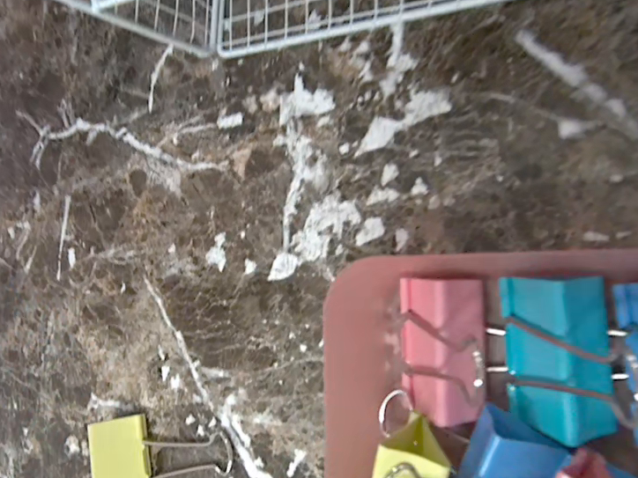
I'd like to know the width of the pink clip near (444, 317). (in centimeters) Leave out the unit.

3.5

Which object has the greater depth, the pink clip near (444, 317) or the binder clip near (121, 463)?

binder clip

